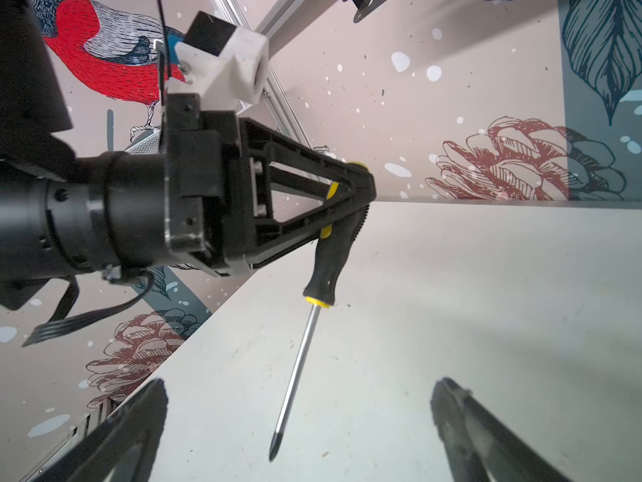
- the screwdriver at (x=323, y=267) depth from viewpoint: 5.9 inches
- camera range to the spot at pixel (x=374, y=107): 21.8 inches
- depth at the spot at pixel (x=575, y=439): 8.8 inches
